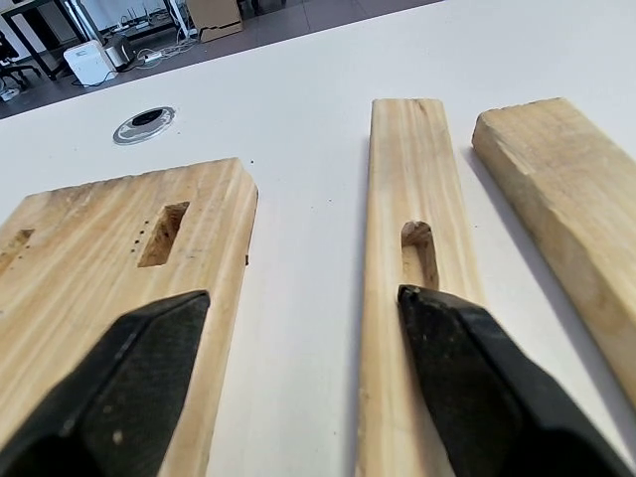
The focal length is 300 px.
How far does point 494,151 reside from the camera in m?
0.15

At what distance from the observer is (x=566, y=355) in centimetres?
9.8

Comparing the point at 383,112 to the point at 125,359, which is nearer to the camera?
the point at 125,359

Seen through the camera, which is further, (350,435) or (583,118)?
(583,118)

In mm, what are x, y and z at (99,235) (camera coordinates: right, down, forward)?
(-105, -16, 150)

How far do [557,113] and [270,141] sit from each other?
17.1 centimetres

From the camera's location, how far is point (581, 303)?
10.2 centimetres

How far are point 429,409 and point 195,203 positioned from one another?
133 millimetres

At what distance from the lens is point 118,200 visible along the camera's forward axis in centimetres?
16.5

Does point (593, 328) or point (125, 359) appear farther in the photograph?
point (593, 328)

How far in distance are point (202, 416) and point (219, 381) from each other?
0.01m

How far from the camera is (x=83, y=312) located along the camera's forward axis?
0.12 meters

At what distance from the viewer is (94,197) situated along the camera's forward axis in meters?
0.17

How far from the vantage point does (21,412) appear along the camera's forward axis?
0.322 ft

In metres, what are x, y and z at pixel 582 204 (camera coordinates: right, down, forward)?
(0.101, -0.023, 0.113)

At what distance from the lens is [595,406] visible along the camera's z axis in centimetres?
8.7

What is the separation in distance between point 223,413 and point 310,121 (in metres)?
0.20

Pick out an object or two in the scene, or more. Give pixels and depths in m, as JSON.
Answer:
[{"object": "slotted leg", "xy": [412, 199], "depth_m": 0.133}]
